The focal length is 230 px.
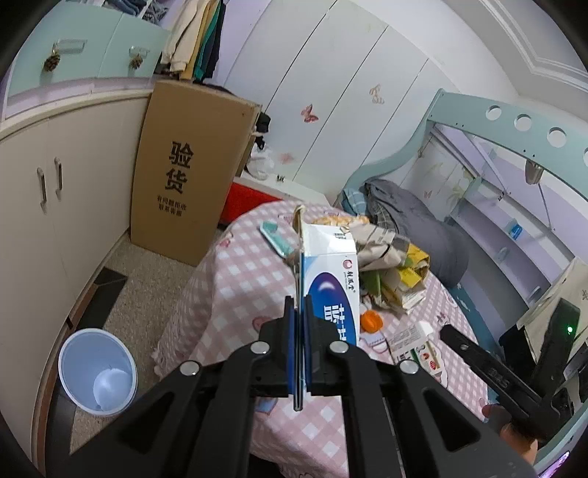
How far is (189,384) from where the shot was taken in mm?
53

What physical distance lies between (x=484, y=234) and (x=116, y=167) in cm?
245.5

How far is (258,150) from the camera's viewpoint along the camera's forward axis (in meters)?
1.267

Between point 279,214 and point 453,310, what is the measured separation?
0.455 meters

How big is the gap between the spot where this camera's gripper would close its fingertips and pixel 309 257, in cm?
3.6

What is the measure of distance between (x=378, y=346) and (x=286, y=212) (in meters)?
0.270

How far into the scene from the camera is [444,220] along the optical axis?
6.229ft

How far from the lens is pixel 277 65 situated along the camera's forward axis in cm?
110.1

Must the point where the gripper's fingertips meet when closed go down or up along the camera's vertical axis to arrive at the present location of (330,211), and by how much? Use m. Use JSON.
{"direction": "up", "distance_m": 0.114}

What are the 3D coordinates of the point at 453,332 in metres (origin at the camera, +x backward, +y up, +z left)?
(-0.157, -0.078, -0.143)

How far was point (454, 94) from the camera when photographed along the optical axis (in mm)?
1035

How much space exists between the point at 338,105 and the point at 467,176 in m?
1.410

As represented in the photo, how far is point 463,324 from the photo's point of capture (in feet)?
1.292

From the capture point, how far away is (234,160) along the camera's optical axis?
2.674ft

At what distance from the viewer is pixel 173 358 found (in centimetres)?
39.8

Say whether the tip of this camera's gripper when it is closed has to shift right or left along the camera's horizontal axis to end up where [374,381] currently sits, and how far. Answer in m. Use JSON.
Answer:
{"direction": "right", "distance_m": 0.024}

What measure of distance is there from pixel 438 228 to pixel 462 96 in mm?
969

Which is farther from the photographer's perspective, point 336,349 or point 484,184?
point 484,184

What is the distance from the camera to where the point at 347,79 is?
1183 mm

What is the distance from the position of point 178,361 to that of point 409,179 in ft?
6.210

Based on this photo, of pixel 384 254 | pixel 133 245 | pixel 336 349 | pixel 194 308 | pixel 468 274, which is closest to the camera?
pixel 336 349

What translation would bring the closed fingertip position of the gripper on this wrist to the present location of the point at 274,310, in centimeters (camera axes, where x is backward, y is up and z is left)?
(-8.9, -3.0, 2.1)

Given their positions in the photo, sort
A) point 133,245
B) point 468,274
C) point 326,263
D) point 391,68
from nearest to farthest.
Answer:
1. point 326,263
2. point 133,245
3. point 391,68
4. point 468,274

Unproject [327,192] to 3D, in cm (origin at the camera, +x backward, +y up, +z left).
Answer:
(-169.1, 40.5, -24.4)

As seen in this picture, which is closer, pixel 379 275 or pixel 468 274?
pixel 379 275

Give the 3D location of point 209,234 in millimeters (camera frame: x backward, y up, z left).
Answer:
(-1007, 52, 403)

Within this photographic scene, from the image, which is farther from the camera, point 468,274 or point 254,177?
point 468,274
